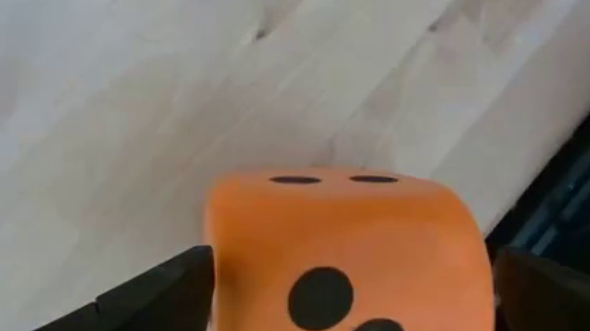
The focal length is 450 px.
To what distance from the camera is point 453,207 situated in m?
0.110

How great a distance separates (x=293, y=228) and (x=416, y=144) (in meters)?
0.116

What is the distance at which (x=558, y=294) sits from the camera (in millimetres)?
80

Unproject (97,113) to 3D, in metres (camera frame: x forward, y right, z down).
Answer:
(0.161, -0.070, -0.018)

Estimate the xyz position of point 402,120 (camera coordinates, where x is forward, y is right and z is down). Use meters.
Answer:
(0.196, 0.047, -0.020)

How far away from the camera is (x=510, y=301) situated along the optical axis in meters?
0.097

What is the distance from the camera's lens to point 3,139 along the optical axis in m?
0.154

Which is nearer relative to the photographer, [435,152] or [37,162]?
[37,162]

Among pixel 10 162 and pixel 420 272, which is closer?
pixel 420 272

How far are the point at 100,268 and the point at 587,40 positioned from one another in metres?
0.246

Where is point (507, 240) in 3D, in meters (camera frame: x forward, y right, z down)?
(0.224, 0.109, 0.039)

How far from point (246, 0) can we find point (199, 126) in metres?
0.050

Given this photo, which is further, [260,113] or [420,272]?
[260,113]

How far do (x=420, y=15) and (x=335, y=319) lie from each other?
5.51 inches

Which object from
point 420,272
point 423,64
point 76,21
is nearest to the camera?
point 420,272

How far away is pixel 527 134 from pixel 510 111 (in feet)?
0.054

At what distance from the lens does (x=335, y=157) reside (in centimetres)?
18.9

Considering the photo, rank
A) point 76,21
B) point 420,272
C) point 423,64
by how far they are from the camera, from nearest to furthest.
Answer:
point 420,272
point 76,21
point 423,64

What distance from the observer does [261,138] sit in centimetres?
18.0

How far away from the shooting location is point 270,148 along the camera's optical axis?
0.182 meters

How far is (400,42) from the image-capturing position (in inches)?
7.45

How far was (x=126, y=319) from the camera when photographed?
0.223 ft

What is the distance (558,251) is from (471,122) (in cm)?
8.8
